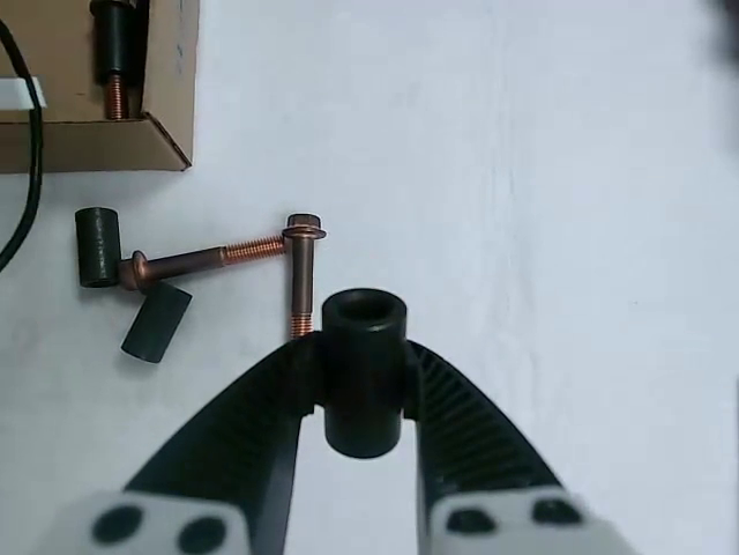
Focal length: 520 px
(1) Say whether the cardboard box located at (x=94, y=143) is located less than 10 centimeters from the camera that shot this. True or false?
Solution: false
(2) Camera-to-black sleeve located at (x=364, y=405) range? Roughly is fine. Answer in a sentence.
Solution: Relative to the camera, the black sleeve located at (x=364, y=405) sits at a depth of 12 centimeters.
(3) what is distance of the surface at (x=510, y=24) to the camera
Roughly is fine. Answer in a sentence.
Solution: From where the picture was taken, the surface at (x=510, y=24) is about 26 centimeters away.
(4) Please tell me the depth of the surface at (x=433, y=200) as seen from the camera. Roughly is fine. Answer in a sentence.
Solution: Measured from the camera, the surface at (x=433, y=200) is 25 centimeters away.
